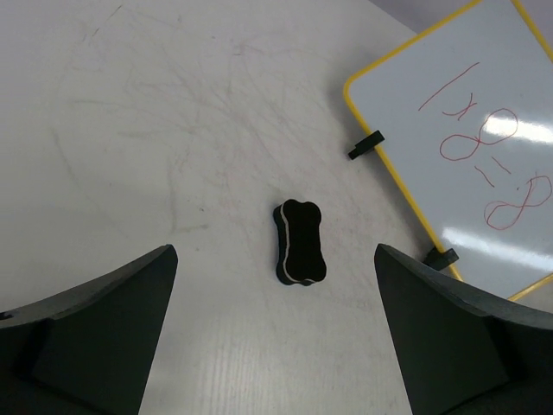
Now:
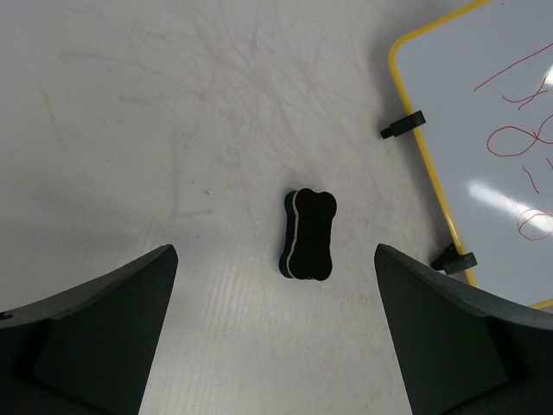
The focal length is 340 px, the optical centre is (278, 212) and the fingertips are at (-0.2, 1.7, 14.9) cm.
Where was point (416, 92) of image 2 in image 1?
[371, 116]
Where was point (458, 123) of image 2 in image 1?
[412, 137]
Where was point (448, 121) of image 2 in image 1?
[403, 137]
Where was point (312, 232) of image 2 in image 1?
[303, 237]
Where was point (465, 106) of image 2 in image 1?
[414, 123]
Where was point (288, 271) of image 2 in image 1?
[285, 274]
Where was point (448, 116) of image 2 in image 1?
[402, 132]
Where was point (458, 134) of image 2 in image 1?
[414, 146]
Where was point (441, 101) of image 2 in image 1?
[394, 121]
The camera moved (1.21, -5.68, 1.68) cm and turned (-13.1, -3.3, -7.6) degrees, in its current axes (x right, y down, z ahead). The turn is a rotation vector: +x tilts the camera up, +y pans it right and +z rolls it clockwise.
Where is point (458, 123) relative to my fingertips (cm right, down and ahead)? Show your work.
In image 1: (412, 137)
Lens distortion: small
Corrected for the turn = (412, 137) rotated by (13.1, 3.3, 7.6) degrees = (462, 69)
Shift in y = 69 - 123 = -54 px
Pixels from centre = 69 - 212 = -143 px
Depth = (focal length * move down - pixels from centre * move ahead) / shift = (340 * (-5.68) - (-143) * 1.68) / (-54) = (-1931.2 - (-240.24)) / (-54) = -1690.96 / (-54) = 31.3 cm
Right of the camera: about 16.8 cm
Down from the camera: about -8.3 cm
From the fingertips = (right, down, depth) - fingertips = (16.8, -8.3, 31.3) - (-0.2, 1.7, 14.9) = (17.0, -10.0, 16.4) cm
Between the fingers? no
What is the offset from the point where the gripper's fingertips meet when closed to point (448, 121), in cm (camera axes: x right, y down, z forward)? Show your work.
In image 1: (403, 137)
Lens distortion: small
Corrected for the turn = (403, 137) rotated by (13.1, 3.3, 7.6) degrees = (452, 68)
Shift in y = 68 - 121 = -53 px
Pixels from centre = 68 - 212 = -144 px
Depth = (focal length * move down - pixels from centre * move ahead) / shift = (340 * (-5.68) - (-144) * 1.68) / (-53) = (-1931.2 - (-241.92)) / (-53) = -1689.28 / (-53) = 31.9 cm
Right of the camera: about 16.1 cm
Down from the camera: about -8.7 cm
From the fingertips = (right, down, depth) - fingertips = (16.1, -8.7, 31.9) - (-0.2, 1.7, 14.9) = (16.3, -10.4, 17.0) cm
Between the fingers? no
